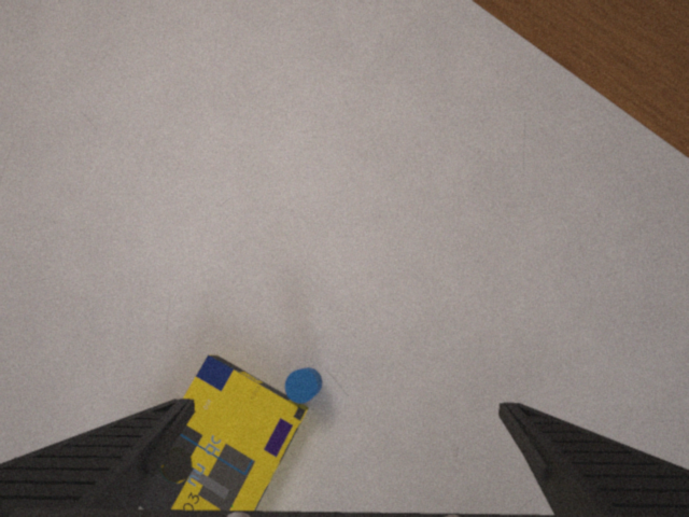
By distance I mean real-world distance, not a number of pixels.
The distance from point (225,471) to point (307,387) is 9.4 centimetres.
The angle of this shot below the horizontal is 76°.
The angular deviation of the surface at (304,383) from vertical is 90°.
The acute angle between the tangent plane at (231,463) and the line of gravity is 90°.
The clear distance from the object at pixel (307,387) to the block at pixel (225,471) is 0.5 centimetres.
